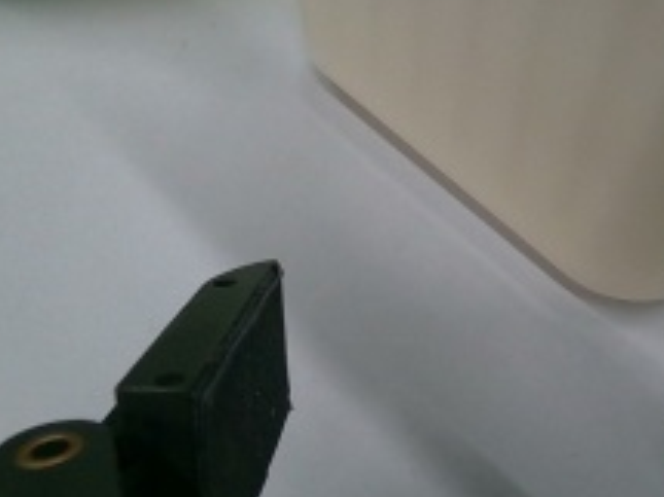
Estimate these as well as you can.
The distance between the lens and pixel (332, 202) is 6.8 inches.
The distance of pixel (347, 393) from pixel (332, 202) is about 2.1 inches.
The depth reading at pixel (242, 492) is 3.1 inches.
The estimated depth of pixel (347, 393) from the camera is 5.6 inches.
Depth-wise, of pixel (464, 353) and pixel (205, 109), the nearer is pixel (464, 353).
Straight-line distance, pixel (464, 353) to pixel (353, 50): 3.1 inches.
